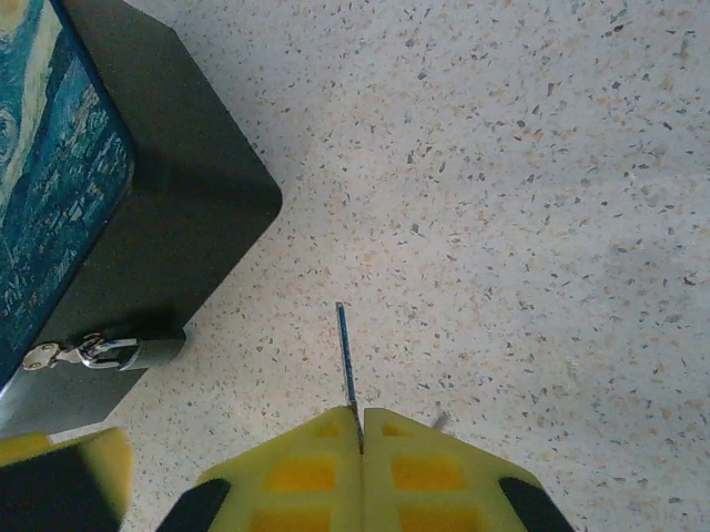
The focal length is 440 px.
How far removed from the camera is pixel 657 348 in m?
0.143

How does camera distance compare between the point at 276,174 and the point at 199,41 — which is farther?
the point at 199,41

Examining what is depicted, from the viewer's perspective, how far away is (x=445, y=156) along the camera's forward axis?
0.184 m

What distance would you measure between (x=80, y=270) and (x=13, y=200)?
70 millimetres

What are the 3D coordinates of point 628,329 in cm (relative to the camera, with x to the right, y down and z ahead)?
(9.3, 2.0, 14.8)

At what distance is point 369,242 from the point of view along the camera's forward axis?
0.203 meters

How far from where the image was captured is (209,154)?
199 mm

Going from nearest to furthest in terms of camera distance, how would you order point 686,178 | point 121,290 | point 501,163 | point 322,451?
1. point 322,451
2. point 686,178
3. point 501,163
4. point 121,290

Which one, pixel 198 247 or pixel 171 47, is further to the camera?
pixel 171 47

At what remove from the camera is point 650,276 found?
14.5 cm

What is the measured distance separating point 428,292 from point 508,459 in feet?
0.238

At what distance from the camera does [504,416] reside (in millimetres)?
169

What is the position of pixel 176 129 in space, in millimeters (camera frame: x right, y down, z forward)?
(-80, -63, 193)

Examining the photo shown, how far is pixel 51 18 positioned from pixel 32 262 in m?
0.112

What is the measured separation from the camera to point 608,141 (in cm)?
15.2

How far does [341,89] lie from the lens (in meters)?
0.214

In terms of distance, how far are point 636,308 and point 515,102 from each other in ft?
0.291
